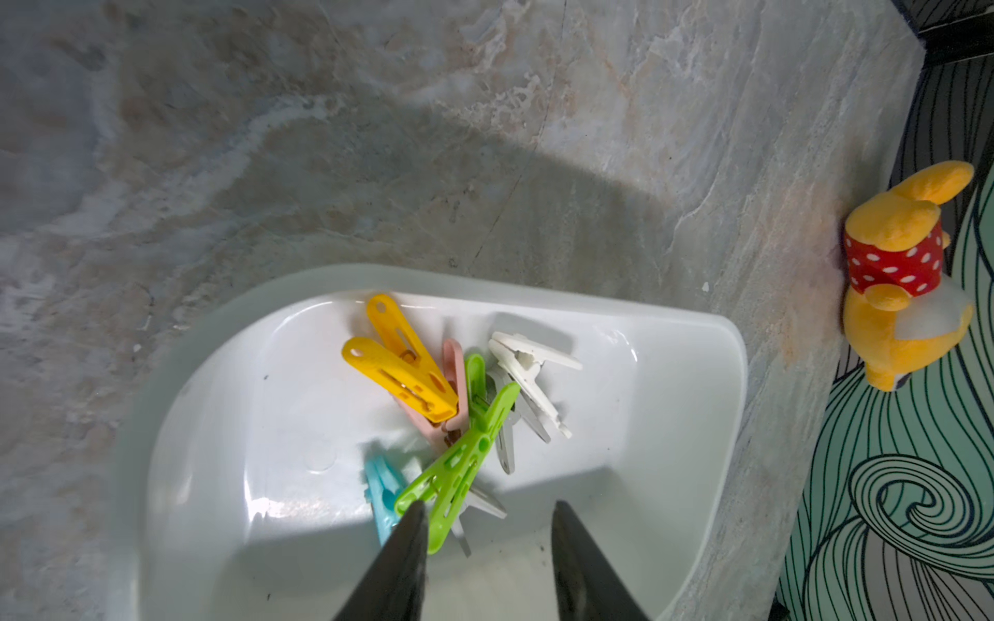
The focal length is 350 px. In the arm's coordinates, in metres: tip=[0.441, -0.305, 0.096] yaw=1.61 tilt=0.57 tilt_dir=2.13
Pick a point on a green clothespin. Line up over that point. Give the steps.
Green clothespin: pixel (447, 477)
Spot straight below the gripper: (418, 415)
Error right in the picture ~ 0.010 m
Error up in the picture ~ -0.027 m
Picture right, in the arm's axes = (cos(yaw), sin(yaw)) = (cos(1.61), sin(1.61)) = (-0.039, 0.999)
Picture up, in the arm's axes = (-sin(yaw), cos(yaw)) = (-0.999, -0.039)
Move = error right * picture right + error up * picture up = 0.010 * (-0.039, 0.999) + (-0.027) * (-0.999, -0.039) = (0.027, 0.011) m
Goal = tip + move = (0.441, -0.305) + (0.027, 0.011) = (0.468, -0.294) m
Length of the move = sqrt(0.027**2 + 0.011**2) = 0.029 m
Lined up to begin with (within 0.02 m)? 0.029 >= 0.02, so no
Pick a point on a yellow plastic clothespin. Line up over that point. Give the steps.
Yellow plastic clothespin: pixel (398, 365)
Spot straight below the gripper: (418, 415)
Error right in the picture ~ -0.009 m
Error up in the picture ~ 0.024 m
Picture right, in the arm's axes = (cos(yaw), sin(yaw)) = (cos(1.61), sin(1.61)) = (-0.039, 0.999)
Picture up, in the arm's axes = (-sin(yaw), cos(yaw)) = (-0.999, -0.039)
Move = error right * picture right + error up * picture up = -0.009 * (-0.039, 0.999) + 0.024 * (-0.999, -0.039) = (-0.024, -0.010) m
Goal = tip + move = (0.441, -0.305) + (-0.024, -0.010) = (0.417, -0.315) m
Length of the move = sqrt((-0.024)**2 + (-0.010)**2) = 0.026 m
Lined up to begin with (within 0.02 m)? 0.026 >= 0.02, so no
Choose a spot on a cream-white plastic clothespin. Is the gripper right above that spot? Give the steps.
Cream-white plastic clothespin: pixel (522, 354)
Spot straight below the gripper: (418, 415)
Error right in the picture ~ 0.060 m
Error up in the picture ~ 0.014 m
Picture right, in the arm's axes = (cos(yaw), sin(yaw)) = (cos(1.61), sin(1.61)) = (-0.039, 0.999)
Picture up, in the arm's axes = (-sin(yaw), cos(yaw)) = (-0.999, -0.039)
Move = error right * picture right + error up * picture up = 0.060 * (-0.039, 0.999) + 0.014 * (-0.999, -0.039) = (-0.016, 0.059) m
Goal = tip + move = (0.441, -0.305) + (-0.016, 0.059) = (0.425, -0.246) m
Length of the move = sqrt((-0.016)**2 + 0.059**2) = 0.061 m
Lined up (within 0.02 m)? 0.061 >= 0.02, so no
